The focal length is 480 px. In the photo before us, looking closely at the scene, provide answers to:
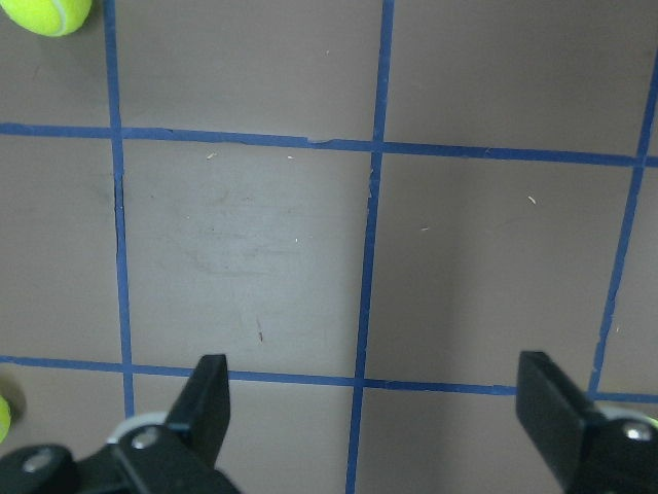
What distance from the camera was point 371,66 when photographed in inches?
16.60

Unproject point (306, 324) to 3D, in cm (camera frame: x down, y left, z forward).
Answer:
(7.9, 3.1, 48.2)

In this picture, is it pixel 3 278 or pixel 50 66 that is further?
pixel 3 278

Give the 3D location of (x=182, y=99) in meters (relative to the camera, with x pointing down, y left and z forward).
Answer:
(-0.131, 0.139, 0.431)

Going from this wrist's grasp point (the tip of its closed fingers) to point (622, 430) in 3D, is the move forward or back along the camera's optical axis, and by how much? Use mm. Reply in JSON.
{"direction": "back", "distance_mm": 60}

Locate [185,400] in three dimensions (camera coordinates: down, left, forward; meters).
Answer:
(0.037, 0.037, 0.116)

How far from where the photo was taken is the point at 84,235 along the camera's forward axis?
46.3cm

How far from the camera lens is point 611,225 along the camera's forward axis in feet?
1.483

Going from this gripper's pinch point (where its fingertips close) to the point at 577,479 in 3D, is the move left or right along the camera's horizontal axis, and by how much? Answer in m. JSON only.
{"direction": "right", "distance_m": 0.029}

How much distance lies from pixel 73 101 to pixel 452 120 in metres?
0.342

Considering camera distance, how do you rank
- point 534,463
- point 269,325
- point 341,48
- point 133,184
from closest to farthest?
point 341,48 < point 133,184 < point 269,325 < point 534,463

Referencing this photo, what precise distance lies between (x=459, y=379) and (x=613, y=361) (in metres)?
0.156

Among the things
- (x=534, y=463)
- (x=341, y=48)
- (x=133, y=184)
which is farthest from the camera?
(x=534, y=463)

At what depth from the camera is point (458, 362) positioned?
48.9 centimetres

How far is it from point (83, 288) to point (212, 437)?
41.3 centimetres

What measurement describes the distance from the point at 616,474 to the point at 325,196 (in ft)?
1.254

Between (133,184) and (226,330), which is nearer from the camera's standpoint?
(133,184)

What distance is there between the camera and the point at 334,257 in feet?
1.524

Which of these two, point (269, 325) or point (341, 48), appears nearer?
point (341, 48)

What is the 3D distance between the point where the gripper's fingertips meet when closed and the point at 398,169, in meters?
0.307

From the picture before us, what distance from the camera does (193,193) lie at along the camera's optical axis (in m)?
0.452

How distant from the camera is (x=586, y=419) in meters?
0.107

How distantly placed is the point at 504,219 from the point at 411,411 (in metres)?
0.219

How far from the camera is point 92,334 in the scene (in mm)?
488

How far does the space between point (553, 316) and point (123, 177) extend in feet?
1.427

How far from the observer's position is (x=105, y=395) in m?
0.505

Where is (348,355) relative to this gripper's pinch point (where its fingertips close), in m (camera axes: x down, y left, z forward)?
(0.073, 0.001, 0.330)
